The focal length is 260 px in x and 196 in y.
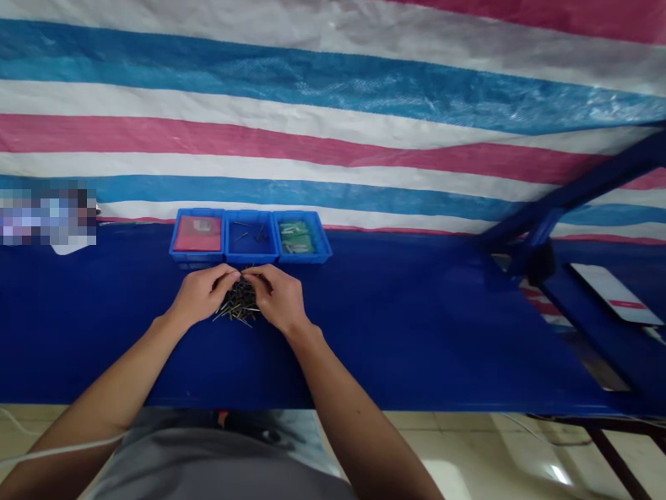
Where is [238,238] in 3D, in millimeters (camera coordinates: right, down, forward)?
(-190, -29, 519)

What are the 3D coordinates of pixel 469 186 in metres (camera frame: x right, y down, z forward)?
(0.238, -0.159, 0.585)

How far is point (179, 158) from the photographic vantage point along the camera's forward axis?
38.5cm

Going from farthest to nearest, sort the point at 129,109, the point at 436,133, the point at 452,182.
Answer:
the point at 452,182, the point at 436,133, the point at 129,109

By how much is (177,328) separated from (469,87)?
0.568 m

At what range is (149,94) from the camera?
28.1 cm

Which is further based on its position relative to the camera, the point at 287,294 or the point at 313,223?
the point at 313,223

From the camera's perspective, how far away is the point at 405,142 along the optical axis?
43.3 centimetres

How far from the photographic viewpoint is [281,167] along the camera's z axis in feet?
1.532

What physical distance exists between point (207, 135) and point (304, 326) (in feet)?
1.363

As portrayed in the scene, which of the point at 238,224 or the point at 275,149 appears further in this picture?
the point at 238,224

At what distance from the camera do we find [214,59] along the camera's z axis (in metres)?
0.267

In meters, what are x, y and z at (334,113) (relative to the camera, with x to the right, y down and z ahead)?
(0.005, -0.253, 0.370)

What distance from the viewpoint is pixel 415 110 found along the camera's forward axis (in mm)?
395

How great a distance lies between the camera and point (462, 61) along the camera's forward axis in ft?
1.138

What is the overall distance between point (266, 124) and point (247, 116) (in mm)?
34

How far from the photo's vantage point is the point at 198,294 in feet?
1.162

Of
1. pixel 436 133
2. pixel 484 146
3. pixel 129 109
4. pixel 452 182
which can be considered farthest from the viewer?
pixel 452 182

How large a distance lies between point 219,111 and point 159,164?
163 mm

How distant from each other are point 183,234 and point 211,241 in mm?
57

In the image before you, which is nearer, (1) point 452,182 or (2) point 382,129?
(2) point 382,129

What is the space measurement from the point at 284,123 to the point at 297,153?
0.073 meters

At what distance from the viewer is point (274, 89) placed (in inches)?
12.58
